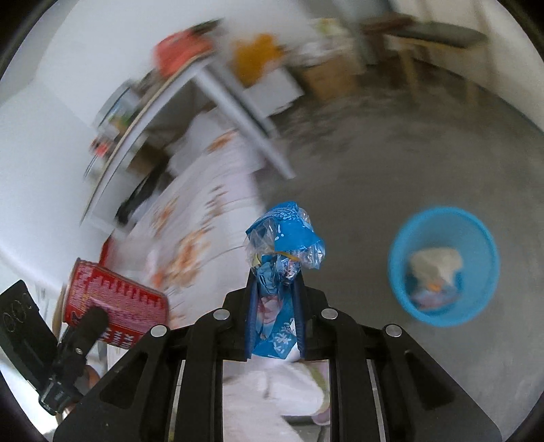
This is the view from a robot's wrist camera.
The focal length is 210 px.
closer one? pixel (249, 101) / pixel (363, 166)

pixel (363, 166)

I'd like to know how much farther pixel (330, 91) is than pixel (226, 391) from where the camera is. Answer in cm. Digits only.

94.3

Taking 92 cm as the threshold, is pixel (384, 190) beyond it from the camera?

no

